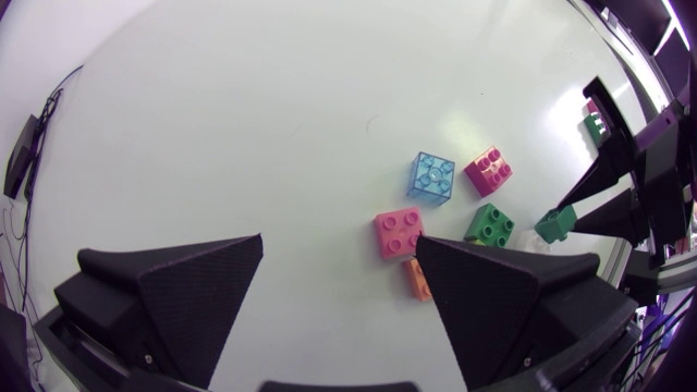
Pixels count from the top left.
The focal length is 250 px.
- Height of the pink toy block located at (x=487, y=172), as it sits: 23 mm.
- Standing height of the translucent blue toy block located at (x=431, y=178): 22 mm.
